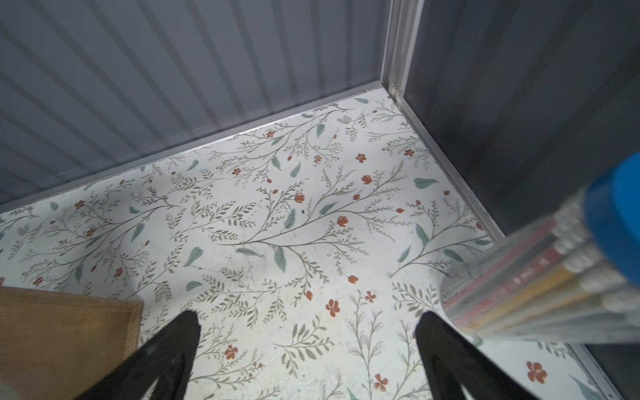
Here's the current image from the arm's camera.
[INFO] lateral move to align with the tote bag at pixel [69, 332]: left by 24.7 cm
[INFO] the tote bag at pixel [69, 332] distance from viewpoint: 22.7 cm
